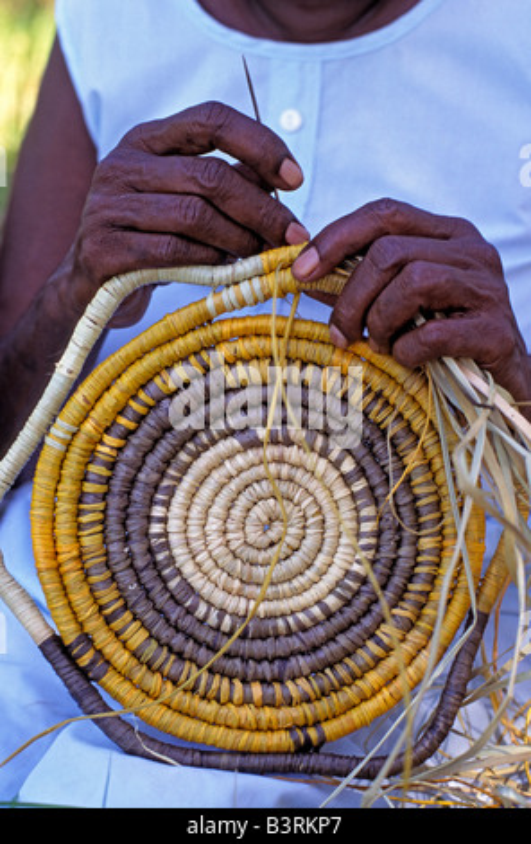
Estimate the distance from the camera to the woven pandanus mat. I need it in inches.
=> 24.7 inches, roughly.
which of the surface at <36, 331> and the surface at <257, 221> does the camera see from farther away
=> It's the surface at <36, 331>.
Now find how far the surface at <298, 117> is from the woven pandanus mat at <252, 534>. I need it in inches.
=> Close to 9.9 inches.
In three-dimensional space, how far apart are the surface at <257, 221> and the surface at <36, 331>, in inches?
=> It's about 6.7 inches.
